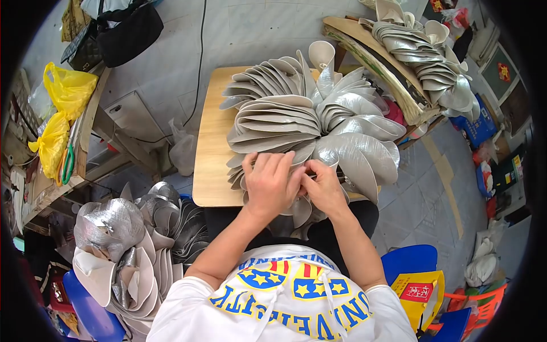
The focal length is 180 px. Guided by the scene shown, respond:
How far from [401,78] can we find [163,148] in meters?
1.214

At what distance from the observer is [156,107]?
2.315 feet

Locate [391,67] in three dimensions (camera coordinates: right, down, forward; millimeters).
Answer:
(437, -361, 437)

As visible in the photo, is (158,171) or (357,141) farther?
(158,171)

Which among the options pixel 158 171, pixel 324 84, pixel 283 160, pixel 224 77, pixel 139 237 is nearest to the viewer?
pixel 283 160

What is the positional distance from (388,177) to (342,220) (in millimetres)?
155

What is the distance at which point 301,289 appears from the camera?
23.2 cm

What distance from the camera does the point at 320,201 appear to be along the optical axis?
0.944 ft

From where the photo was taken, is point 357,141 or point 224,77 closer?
point 357,141

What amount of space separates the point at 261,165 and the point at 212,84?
492 millimetres

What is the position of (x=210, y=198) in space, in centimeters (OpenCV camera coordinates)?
(-16.3, 8.4, 46.0)

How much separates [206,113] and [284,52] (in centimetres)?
52.9

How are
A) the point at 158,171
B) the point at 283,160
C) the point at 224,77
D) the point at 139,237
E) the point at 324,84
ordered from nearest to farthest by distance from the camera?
the point at 283,160 → the point at 139,237 → the point at 324,84 → the point at 224,77 → the point at 158,171

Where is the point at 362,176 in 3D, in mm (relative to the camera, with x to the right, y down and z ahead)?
(185, 17, 314)

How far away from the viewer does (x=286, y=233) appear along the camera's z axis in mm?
878

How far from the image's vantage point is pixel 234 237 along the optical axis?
0.290 meters

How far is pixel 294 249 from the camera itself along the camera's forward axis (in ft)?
1.141

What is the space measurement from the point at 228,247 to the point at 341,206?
211mm

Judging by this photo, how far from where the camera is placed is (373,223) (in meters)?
0.513

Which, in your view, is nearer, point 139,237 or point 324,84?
point 139,237

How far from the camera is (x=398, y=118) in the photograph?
0.948 m

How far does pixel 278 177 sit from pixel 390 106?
3.806 ft

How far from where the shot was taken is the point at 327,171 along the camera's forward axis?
0.967 feet
